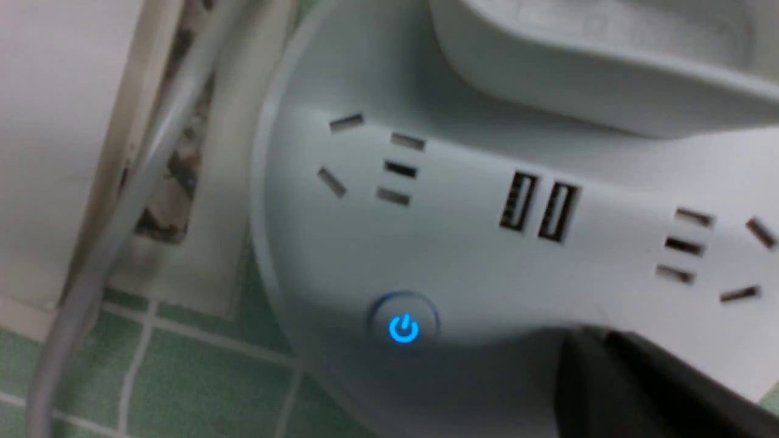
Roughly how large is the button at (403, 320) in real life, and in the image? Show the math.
Real span ≈ 1.5 cm
Edges: (370, 320), (437, 320)
Apparent span = 437 − 370 = 67 px
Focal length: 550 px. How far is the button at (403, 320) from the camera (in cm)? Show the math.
Distance = focal length × real span ÷ apparent span = 550 × 1.5 ÷ 67 = 12.3 cm
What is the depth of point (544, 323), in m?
0.12
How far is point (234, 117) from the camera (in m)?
0.15
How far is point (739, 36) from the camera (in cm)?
11.8
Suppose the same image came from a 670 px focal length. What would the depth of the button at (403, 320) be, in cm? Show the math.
Distance = focal length × real span ÷ apparent span = 670 × 1.5 ÷ 67 = 15.0 cm
